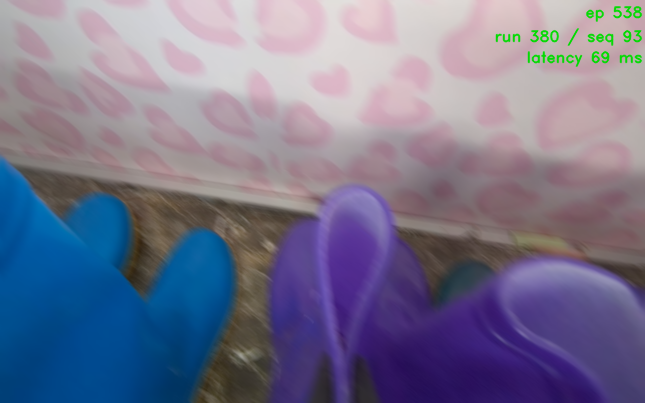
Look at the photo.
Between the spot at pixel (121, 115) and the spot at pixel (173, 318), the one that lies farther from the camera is the spot at pixel (121, 115).
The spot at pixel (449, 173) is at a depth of 0.344 meters.
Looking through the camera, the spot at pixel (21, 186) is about 0.135 meters away.
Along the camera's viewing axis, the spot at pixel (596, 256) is 0.398 meters out.
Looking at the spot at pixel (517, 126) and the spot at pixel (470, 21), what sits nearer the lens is the spot at pixel (470, 21).
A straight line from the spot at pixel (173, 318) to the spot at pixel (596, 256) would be 0.560 meters long.
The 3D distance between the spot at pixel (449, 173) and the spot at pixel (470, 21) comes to 0.169 meters.
